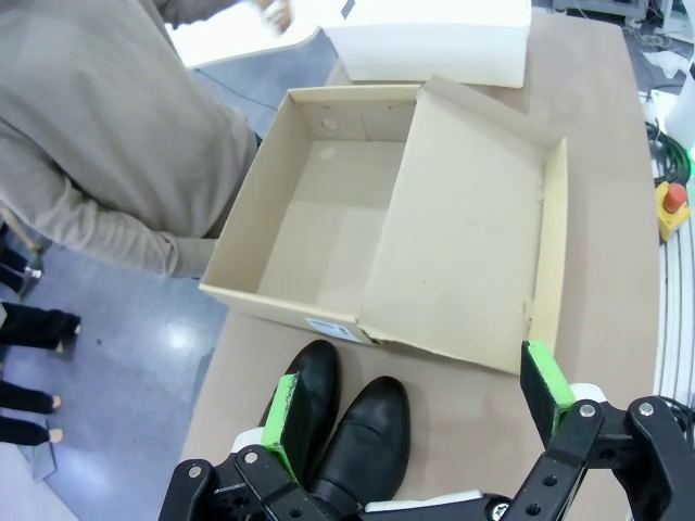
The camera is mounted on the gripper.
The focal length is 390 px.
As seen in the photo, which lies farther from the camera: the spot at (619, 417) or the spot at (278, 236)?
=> The spot at (278, 236)
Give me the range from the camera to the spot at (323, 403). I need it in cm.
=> About 44.2 centimetres
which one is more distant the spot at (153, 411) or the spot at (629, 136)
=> The spot at (153, 411)
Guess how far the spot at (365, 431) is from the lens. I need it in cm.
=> About 41.0 centimetres
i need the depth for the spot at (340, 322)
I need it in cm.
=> About 39.6 centimetres
